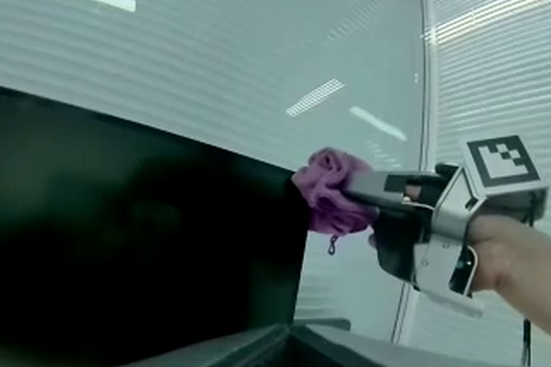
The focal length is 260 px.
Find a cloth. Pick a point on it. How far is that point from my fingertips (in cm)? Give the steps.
Where the fingertips would meet: pixel (311, 324), depth ≈ 11.0 cm
Cloth: pixel (330, 191), depth ≈ 26.5 cm
Ahead = object depth − fingertip depth = 26.5 − 11.0 = 15.5 cm
Right of the fingertips ≈ 3.0 cm
Down from the fingertips ≈ -6.9 cm
Total distance = √(ahead² + right² + down²) = √(15.5² + 3.0² + (-6.9)²) = 17.2 cm
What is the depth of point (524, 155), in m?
0.171
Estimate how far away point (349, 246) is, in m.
0.551
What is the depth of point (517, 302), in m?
0.166
